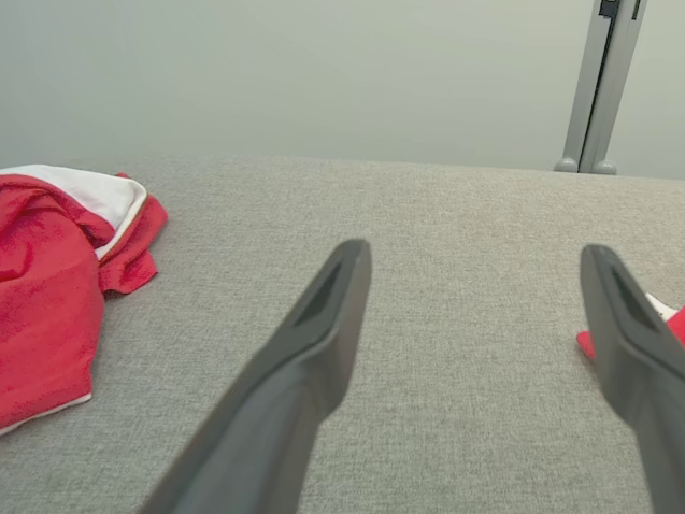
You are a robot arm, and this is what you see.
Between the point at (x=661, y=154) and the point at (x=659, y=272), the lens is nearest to the point at (x=659, y=272).
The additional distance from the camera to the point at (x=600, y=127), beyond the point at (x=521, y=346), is 50.6 centimetres.
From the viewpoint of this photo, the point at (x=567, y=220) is 37.6 centimetres away.
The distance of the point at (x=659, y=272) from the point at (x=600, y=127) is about 54.8 centimetres.
